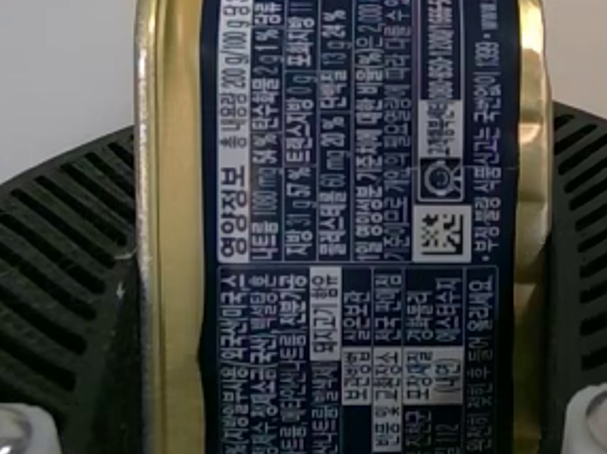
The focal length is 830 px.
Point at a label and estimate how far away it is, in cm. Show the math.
Position in the image: (361, 75)
Edges: (207, 294), (510, 296)
Apparent span = √((510 - 207)² + (296 - 294)²) = 303 px
Real span ≈ 3.6 cm
Depth = focal length × real span / apparent span = 830 × 3.6 / 303 = 9.9 cm
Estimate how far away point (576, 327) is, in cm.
8.8
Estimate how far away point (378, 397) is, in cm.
9.9
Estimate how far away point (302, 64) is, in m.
0.098
